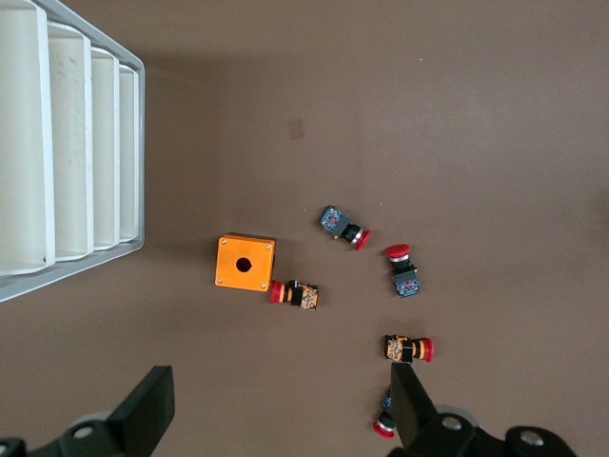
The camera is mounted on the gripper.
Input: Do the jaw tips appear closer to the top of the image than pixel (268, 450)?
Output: yes
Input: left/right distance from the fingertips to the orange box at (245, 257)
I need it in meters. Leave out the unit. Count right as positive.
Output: -0.079
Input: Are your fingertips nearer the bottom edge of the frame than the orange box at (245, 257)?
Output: yes
